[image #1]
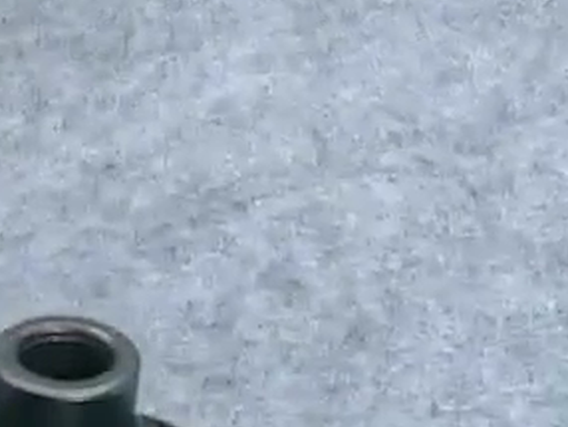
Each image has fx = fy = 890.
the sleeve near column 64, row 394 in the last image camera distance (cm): 10.6
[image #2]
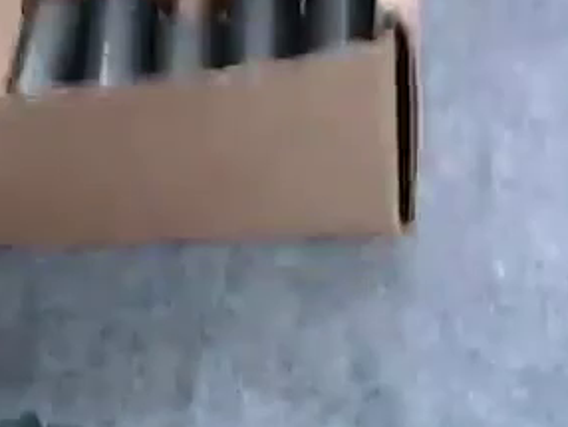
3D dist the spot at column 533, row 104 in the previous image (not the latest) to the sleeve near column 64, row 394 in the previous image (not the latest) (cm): 17.7
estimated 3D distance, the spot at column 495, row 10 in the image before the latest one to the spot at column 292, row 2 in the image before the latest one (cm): 5.6
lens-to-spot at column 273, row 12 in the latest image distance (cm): 21.2
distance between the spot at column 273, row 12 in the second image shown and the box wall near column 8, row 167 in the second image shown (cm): 7.1
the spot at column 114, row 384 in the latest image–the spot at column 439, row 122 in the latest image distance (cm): 9.4
